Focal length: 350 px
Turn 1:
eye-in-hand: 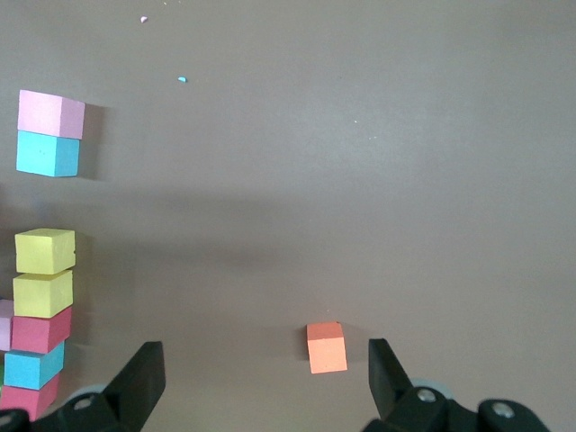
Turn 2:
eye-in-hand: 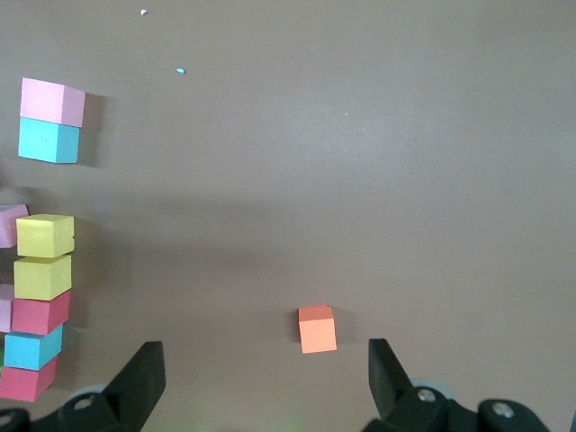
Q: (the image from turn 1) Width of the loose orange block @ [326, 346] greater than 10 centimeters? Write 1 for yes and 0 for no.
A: 0
